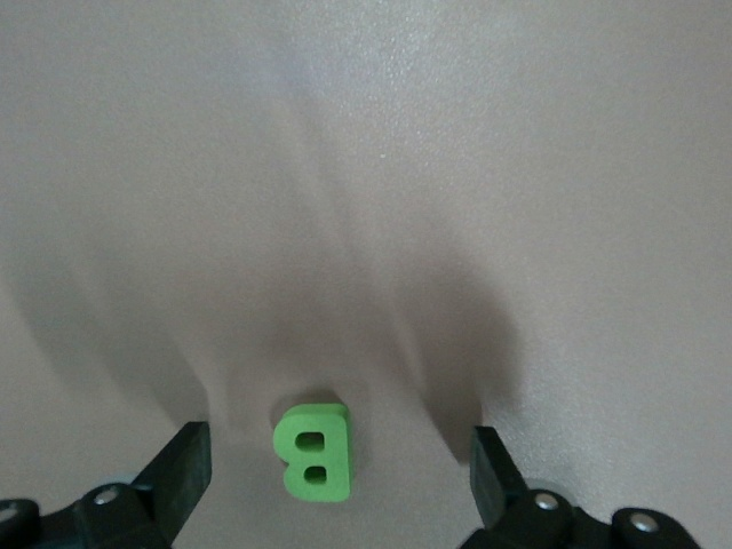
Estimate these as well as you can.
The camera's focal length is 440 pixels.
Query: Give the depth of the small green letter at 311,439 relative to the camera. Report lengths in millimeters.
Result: roughly 150 mm
